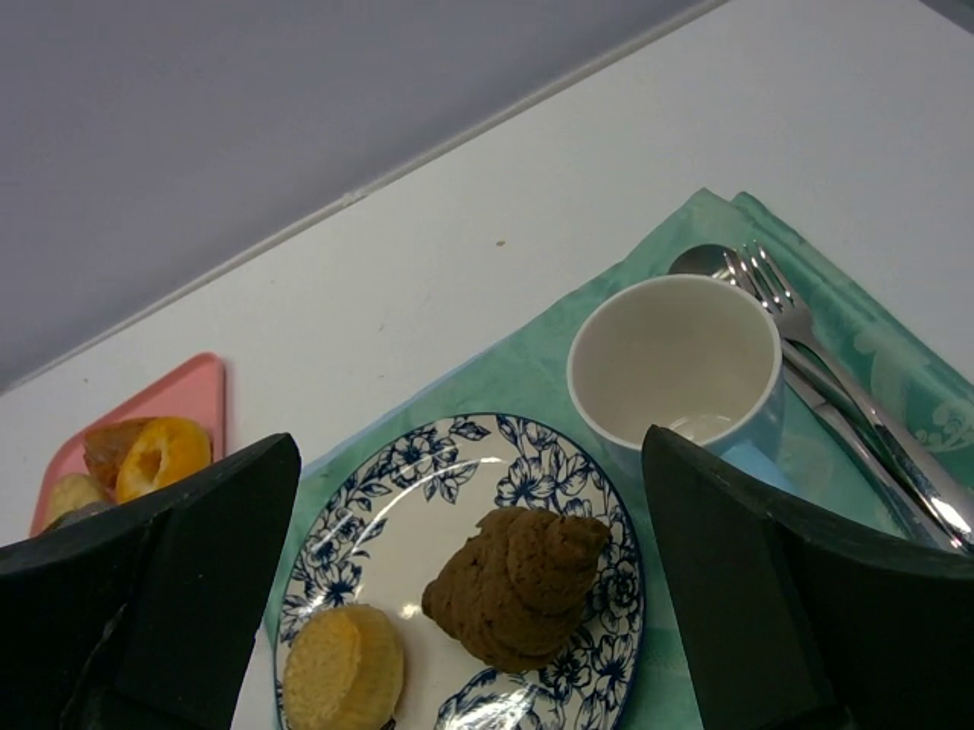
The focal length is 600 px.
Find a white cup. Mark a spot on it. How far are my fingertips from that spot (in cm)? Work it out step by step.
Where the fingertips would meet: pixel (468, 447), depth ~ 14.9 cm
White cup: pixel (677, 353), depth ~ 28.3 cm
Ahead = object depth - fingertip depth = 28.3 - 14.9 = 13.4 cm
Right of the fingertips ~ 9.4 cm
Down from the fingertips ~ -2.7 cm
Distance = sqrt(ahead**2 + right**2 + down**2) = sqrt(13.4**2 + 9.4**2 + (-2.7)**2) = 16.6 cm
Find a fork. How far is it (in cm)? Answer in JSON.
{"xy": [948, 502], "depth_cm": 24.5}
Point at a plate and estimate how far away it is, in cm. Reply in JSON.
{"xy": [404, 513], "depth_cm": 36.7}
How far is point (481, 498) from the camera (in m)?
0.348
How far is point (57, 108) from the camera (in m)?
0.541
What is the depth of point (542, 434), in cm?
33.6
